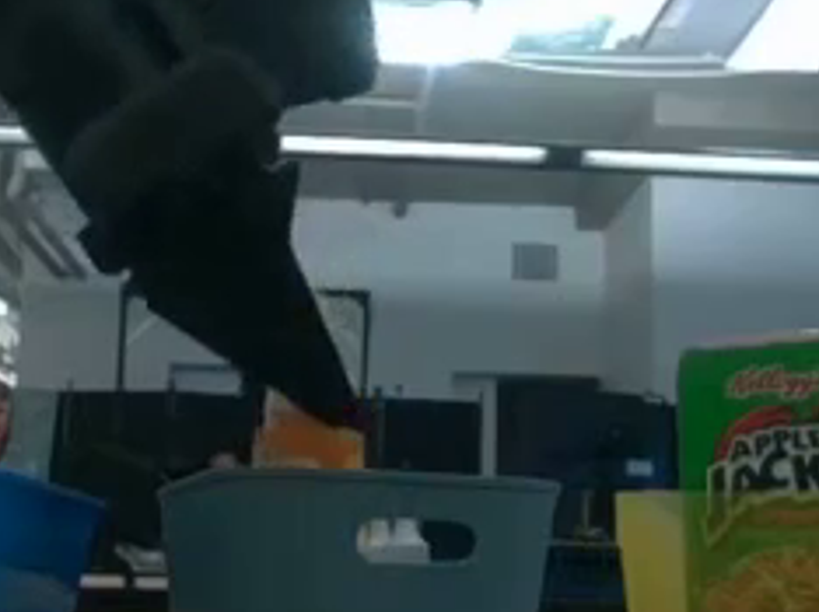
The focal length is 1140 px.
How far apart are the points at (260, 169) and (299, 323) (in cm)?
4.8
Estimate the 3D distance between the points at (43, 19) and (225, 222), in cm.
8.3
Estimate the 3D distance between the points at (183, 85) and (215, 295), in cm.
7.7
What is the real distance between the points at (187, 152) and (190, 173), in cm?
0.5
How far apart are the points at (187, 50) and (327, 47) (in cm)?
8.1
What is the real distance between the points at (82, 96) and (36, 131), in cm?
2.3
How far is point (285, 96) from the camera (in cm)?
27.7
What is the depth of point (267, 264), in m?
0.34
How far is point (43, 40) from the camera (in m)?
0.33
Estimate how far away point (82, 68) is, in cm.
33.4
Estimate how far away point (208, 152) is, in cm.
27.4
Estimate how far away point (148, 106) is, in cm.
27.2
